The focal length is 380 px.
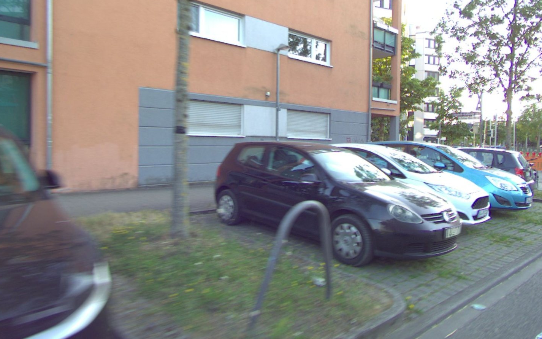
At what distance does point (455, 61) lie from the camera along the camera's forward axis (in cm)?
1485

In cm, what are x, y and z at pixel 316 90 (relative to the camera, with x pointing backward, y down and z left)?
(-1446, -290, -174)

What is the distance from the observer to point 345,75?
1565 centimetres

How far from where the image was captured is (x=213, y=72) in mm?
11219

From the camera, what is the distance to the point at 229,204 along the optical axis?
6614 mm

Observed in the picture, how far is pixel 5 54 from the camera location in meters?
7.54

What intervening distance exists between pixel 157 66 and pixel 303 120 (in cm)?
615

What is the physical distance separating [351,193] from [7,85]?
7713 mm

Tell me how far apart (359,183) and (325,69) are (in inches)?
417

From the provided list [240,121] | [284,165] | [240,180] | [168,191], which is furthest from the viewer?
[240,121]

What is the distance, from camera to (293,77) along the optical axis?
13538 millimetres

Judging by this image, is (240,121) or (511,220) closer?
(511,220)

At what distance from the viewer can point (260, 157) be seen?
6222 mm

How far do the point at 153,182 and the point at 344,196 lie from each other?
666 cm

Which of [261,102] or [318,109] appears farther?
[318,109]

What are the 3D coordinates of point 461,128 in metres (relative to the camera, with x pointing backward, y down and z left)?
(-35.85, -3.70, -17.47)

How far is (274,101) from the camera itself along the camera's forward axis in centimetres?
1297

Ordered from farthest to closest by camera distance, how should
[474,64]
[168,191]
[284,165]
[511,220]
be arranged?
[474,64]
[168,191]
[511,220]
[284,165]

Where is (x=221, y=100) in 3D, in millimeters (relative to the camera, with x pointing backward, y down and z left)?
(-11604, -2061, 1549)

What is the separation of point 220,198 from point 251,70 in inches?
256

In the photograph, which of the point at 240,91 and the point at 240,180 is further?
the point at 240,91

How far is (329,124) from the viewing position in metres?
15.3

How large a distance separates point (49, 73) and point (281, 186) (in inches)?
241
